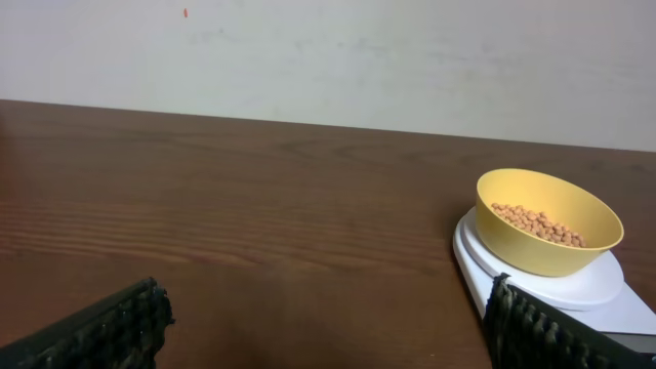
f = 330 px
Prompt: Okay, how far behind the spot at pixel x=321, y=290 does the spot at pixel x=374, y=18 sit? I need it in mm. Leave out the unit.
Response: 225

Prompt: the camera and the spot at pixel x=437, y=120 more than 1000 mm apart?
Response: no

Prompt: Which has the lower depth value, the spot at pixel x=223, y=169 or the spot at pixel x=196, y=95?
Response: spot at pixel x=223, y=169

Prompt: Is the camera closer to the spot at pixel x=82, y=18 than to the spot at pixel x=446, y=284?
Response: no

Prompt: How far apart, point to point, are the spot at pixel x=374, y=18 and the spot at pixel x=82, y=18? I need it in mm. Leave out the unit.
Response: 447

